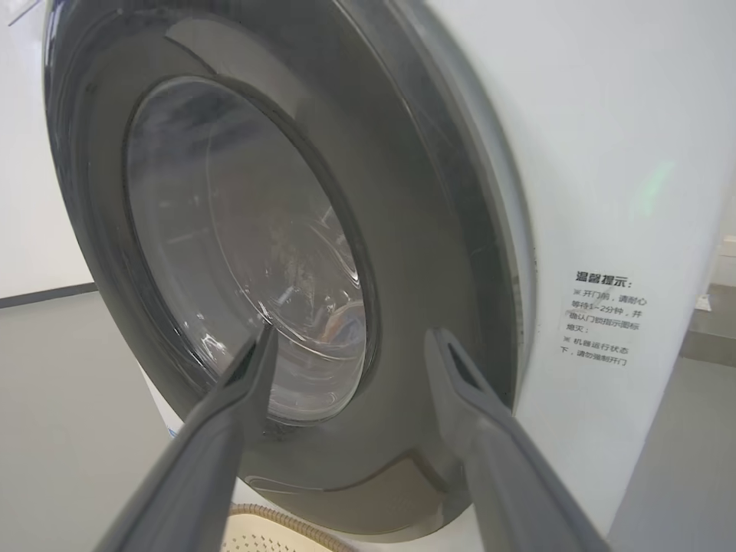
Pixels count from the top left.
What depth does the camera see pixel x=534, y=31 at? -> About 145 mm.
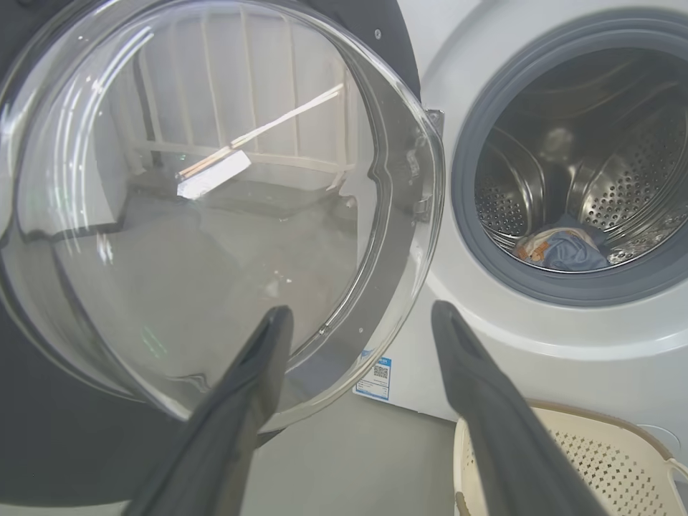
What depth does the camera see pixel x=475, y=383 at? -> About 71 mm.
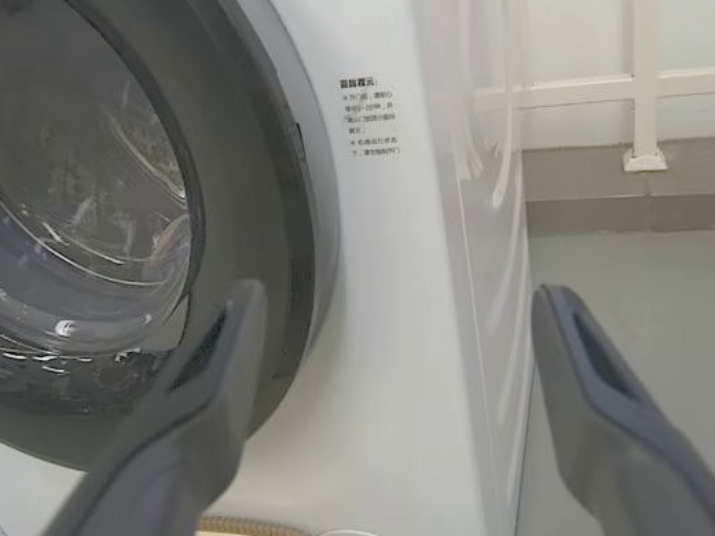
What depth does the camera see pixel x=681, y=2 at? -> About 1026 mm.
